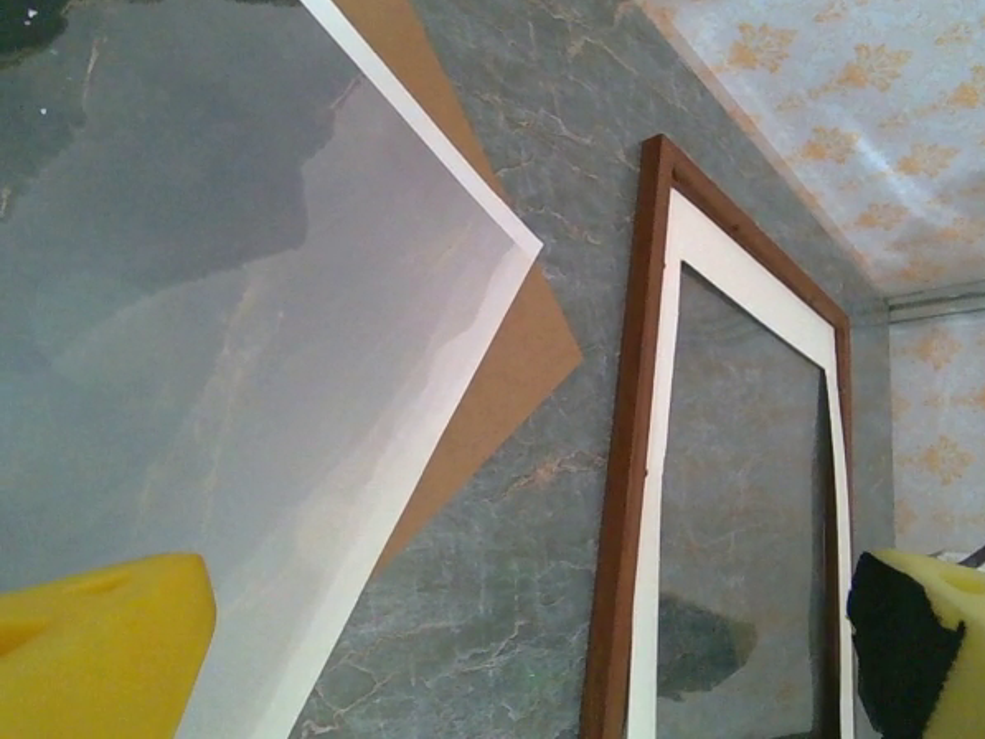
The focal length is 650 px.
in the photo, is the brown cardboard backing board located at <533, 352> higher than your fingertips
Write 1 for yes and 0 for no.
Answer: 1
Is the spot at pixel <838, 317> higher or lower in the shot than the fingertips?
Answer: higher
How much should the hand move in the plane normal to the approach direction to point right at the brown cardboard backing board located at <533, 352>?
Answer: right: 0.2 centimetres, then down: 7.7 centimetres
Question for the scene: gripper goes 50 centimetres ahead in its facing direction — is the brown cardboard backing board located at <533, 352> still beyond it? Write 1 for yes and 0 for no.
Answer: 0
